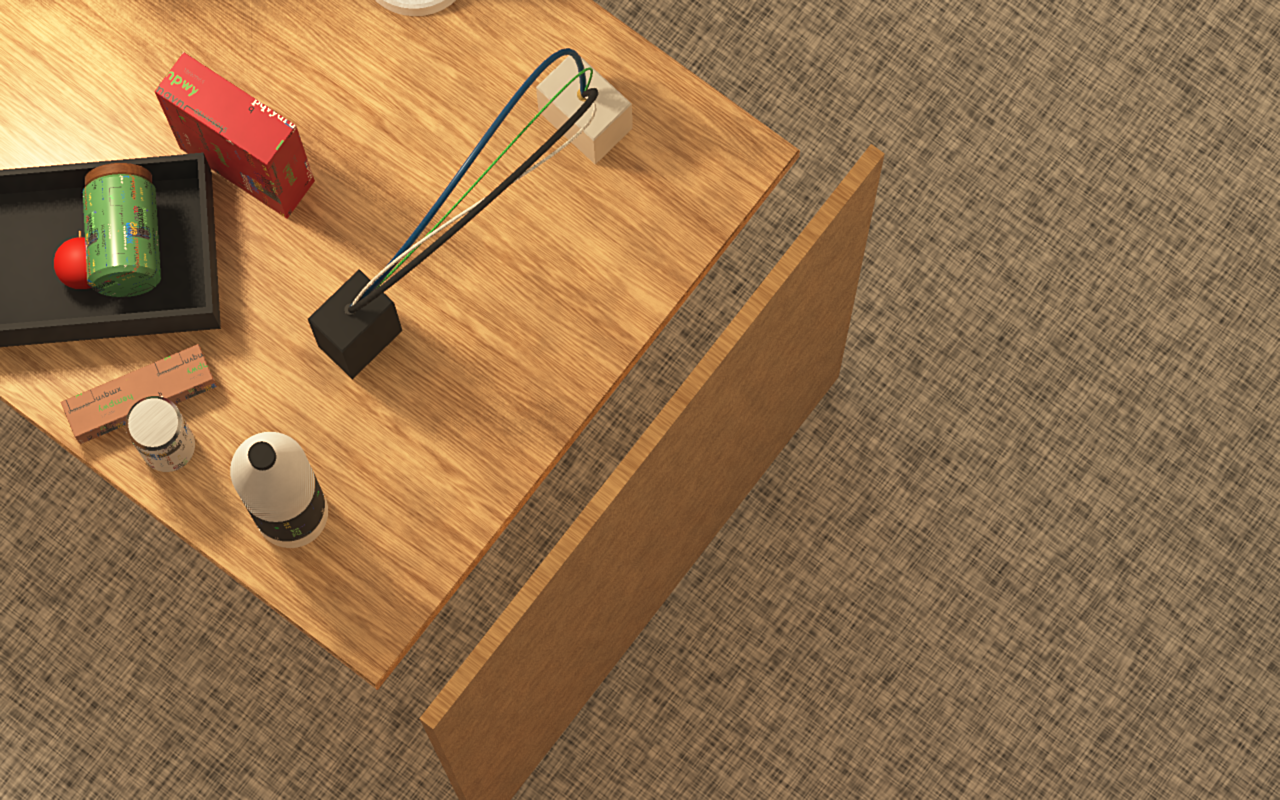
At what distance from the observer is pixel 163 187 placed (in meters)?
4.135

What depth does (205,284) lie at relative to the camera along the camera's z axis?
4.031 metres

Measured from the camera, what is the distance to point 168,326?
4065 millimetres

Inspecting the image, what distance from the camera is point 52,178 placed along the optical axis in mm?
4092

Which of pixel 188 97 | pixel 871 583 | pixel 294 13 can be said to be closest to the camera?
pixel 188 97

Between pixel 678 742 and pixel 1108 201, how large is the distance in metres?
1.040

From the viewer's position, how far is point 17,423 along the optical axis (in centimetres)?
500.7

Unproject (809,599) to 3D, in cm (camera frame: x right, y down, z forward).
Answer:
(24.7, 29.1, 493.7)

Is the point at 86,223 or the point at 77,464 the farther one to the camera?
the point at 77,464

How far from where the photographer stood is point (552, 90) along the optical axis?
406.2 centimetres

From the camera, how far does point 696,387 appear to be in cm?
390.4

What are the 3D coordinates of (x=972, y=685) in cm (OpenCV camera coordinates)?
(48.2, 41.4, 490.5)

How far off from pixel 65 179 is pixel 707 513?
1083 mm

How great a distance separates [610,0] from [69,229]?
1.286 meters

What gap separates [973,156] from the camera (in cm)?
509.5

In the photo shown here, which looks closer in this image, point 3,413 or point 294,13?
point 294,13

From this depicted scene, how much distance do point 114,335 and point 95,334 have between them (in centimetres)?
2.4
